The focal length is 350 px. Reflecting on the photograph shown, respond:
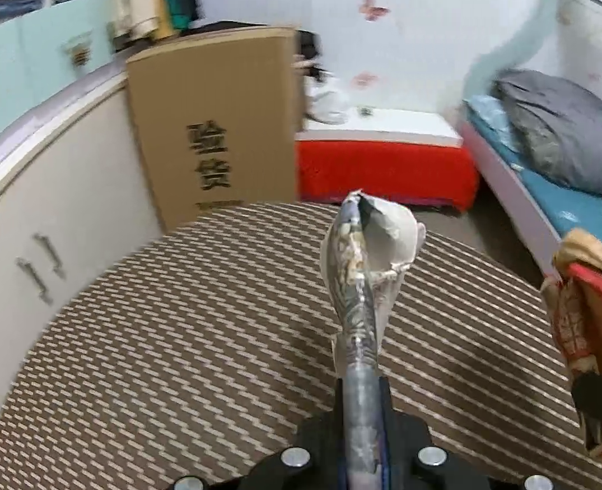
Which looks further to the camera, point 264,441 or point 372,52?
point 372,52

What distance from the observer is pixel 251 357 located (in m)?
0.24

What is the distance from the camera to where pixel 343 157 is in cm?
132.1

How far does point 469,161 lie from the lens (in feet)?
4.26

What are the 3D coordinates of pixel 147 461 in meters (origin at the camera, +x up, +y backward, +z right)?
(-0.138, -0.184, -0.112)

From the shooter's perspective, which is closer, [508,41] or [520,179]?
[520,179]

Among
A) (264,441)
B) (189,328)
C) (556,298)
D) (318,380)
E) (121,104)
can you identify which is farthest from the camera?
(121,104)

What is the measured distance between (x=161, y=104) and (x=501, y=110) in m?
1.31

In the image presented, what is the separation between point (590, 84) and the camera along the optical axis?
121.1cm

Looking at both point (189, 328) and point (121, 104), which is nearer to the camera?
point (189, 328)

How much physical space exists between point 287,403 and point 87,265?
698mm

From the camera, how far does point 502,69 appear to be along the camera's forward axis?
1285 mm

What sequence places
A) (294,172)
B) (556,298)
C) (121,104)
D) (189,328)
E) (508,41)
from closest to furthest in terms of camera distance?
(556,298)
(189,328)
(121,104)
(294,172)
(508,41)

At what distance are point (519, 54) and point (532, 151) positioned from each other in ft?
2.19

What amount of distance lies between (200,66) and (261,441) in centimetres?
84.6

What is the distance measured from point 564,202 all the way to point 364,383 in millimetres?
1184

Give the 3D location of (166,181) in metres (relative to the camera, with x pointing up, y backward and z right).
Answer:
(0.204, -0.995, -0.415)

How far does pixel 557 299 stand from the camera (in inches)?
5.12

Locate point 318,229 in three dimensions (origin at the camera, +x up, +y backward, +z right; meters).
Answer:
(0.016, -0.346, 0.018)

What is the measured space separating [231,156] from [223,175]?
0.223ft

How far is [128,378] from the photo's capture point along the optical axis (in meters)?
0.23

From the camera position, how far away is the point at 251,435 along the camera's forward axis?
198mm

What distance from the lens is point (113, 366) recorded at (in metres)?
0.24
